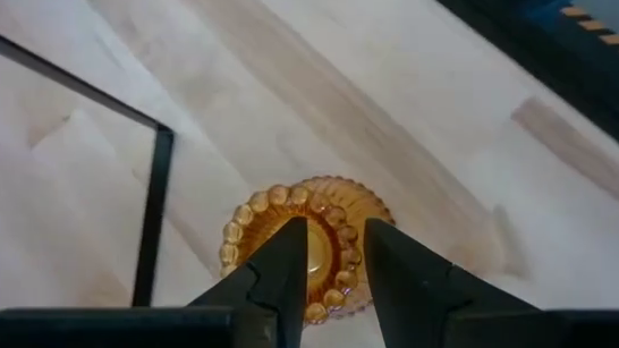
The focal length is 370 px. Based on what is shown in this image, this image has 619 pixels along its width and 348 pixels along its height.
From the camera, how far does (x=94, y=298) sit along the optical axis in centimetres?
20.1

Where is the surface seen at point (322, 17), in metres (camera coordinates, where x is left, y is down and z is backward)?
(-0.007, -0.088, -0.204)

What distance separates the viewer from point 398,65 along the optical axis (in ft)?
0.633

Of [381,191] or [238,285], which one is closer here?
[238,285]

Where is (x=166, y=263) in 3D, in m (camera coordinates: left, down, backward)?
(0.077, 0.048, -0.197)

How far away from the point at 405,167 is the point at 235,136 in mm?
92

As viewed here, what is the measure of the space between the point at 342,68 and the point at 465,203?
93 mm

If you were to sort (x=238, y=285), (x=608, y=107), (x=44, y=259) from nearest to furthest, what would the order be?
(x=238, y=285)
(x=608, y=107)
(x=44, y=259)

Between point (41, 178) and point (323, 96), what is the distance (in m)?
0.178

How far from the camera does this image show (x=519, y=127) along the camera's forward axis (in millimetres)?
179

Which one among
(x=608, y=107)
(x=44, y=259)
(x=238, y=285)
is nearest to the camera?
(x=238, y=285)

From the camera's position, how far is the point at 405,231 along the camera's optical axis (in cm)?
18.0

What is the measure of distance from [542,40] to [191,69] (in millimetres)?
189

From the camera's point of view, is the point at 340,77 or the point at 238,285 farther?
the point at 340,77

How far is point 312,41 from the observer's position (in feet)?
0.666

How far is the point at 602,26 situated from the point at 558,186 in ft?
0.272

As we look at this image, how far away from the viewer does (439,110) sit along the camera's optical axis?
0.186 metres

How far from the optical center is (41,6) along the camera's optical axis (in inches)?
9.42

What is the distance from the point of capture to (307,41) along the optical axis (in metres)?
0.203

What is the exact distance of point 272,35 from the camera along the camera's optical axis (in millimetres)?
208

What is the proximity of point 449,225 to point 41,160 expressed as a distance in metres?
0.238

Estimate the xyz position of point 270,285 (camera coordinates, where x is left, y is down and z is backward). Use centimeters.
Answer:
(0.7, 2.0, -6.6)

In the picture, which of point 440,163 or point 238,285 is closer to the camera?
point 238,285
